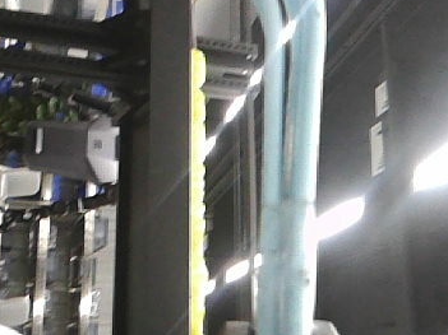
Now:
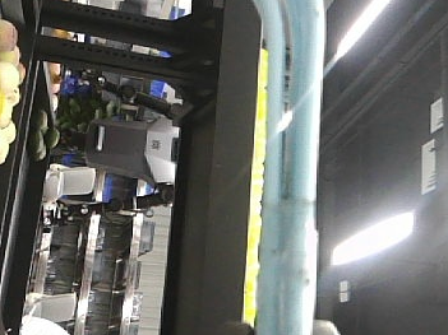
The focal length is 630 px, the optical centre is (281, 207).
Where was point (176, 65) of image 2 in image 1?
[109, 66]
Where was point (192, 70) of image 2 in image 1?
[125, 71]
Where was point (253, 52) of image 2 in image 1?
[184, 53]
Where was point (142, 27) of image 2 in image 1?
[70, 29]
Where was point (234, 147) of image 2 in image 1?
[170, 150]
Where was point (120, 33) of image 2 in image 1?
[47, 36]
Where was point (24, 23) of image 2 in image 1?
out of view
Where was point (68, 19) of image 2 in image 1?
out of view
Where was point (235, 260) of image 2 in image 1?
[178, 264]
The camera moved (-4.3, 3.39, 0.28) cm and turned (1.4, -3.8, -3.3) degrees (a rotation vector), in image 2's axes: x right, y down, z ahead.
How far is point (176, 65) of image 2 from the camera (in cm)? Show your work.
Same point in image 1: (109, 66)
Lens distortion: small
With the camera's turn undone = (109, 66) rotated by (-1.4, 3.8, 3.3) degrees = (162, 76)
Shift in x = 162 - 176 = -14 px
Pixels from centre = 162 - 281 = -119 px
Depth = (focal length · move right - pixels from centre · move ahead) / shift = (630 · (-4.3) - (-119) · 0.28) / (-14) = (-2709 - (-33.32)) / (-14) = -2675.68 / (-14) = 191.1 cm
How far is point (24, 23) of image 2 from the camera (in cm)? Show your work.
Same point in image 1: out of view, so can't triangulate
Depth ≈ 172.1 cm
